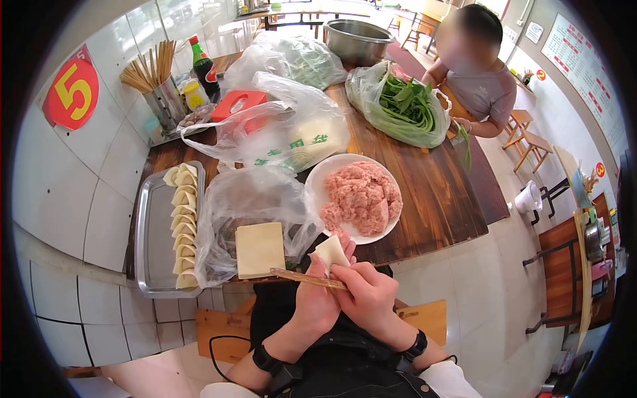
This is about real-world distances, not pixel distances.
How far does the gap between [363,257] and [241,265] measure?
0.767 ft

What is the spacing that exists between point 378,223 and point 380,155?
20.1 cm

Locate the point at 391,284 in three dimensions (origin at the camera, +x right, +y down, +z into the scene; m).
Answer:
(0.099, 0.120, 0.268)

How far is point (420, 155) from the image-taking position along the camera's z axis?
50.8 cm

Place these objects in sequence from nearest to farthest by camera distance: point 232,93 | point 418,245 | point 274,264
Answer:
1. point 274,264
2. point 418,245
3. point 232,93

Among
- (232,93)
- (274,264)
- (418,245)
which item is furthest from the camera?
(232,93)

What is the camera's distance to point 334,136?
13.76 inches

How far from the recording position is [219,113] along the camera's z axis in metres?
0.437

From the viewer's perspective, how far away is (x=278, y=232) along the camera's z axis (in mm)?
381

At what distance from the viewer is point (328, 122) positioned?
323 millimetres

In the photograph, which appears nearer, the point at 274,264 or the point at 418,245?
the point at 274,264

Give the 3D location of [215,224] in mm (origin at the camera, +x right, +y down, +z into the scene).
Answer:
(-221, 46, 373)

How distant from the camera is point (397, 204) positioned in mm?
379

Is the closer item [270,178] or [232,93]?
[270,178]

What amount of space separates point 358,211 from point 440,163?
1.027 ft

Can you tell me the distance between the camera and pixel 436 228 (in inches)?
16.39

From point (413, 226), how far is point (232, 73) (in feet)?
2.042

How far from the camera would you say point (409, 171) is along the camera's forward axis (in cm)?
47.5

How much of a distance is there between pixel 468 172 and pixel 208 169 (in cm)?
87.3

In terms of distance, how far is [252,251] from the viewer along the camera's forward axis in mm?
361

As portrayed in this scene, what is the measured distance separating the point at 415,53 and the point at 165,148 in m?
4.043

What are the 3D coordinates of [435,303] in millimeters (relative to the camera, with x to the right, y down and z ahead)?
(442, 400, 640)
